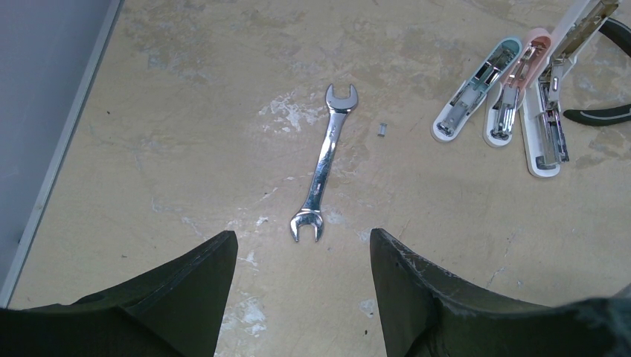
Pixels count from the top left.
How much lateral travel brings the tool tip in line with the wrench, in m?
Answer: right: 0.029 metres
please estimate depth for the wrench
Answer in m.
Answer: 0.340 metres
